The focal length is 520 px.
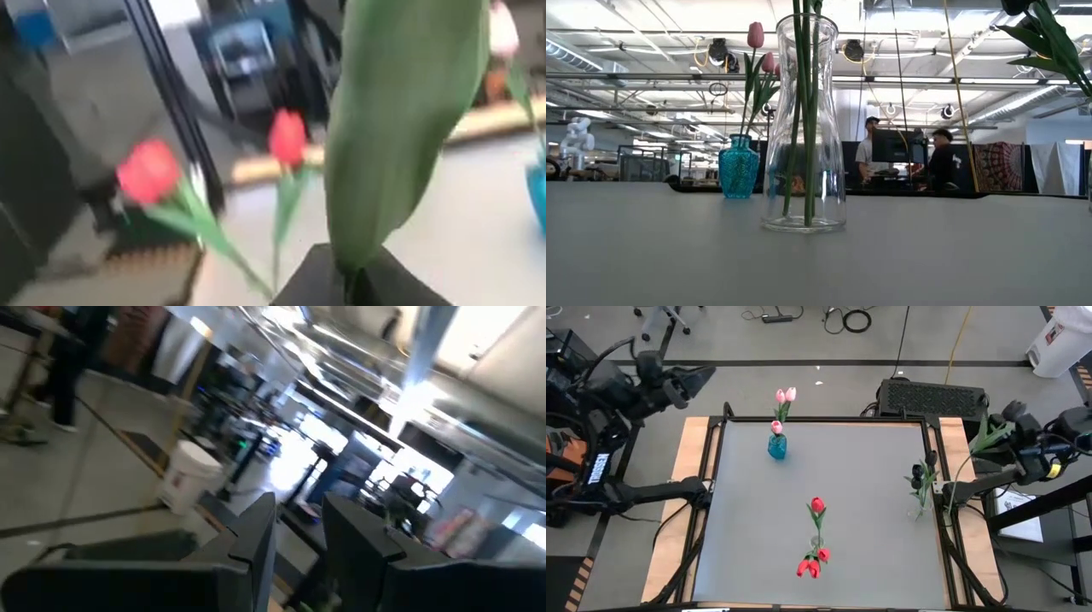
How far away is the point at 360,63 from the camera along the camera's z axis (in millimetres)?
89

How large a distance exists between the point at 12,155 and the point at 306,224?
2.39m

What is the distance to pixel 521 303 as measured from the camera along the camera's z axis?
0.61 m

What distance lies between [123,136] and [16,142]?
129.6cm

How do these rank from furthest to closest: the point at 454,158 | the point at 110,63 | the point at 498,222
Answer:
the point at 110,63, the point at 454,158, the point at 498,222

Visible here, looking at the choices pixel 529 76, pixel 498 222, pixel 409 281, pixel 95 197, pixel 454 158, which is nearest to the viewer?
pixel 409 281

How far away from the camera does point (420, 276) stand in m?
0.70

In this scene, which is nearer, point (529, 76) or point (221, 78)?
point (529, 76)

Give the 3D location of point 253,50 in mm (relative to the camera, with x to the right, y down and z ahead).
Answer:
(-101, -562, 2916)

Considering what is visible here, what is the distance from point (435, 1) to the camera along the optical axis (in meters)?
0.09

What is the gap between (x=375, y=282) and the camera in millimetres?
84

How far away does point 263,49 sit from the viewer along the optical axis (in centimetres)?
290.6

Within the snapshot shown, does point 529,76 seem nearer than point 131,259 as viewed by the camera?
Yes

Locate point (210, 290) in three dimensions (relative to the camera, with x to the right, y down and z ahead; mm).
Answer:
(-98, 218, 823)

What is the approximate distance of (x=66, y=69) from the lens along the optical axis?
4690mm

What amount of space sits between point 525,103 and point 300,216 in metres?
0.44

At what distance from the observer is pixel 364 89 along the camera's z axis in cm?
9.0

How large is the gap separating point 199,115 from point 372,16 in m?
0.88

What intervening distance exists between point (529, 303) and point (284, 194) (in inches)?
13.43

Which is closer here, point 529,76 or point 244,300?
point 244,300

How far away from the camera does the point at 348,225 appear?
99mm

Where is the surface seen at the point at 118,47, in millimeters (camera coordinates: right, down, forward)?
(-1317, -901, 4587)

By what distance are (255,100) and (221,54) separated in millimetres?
384
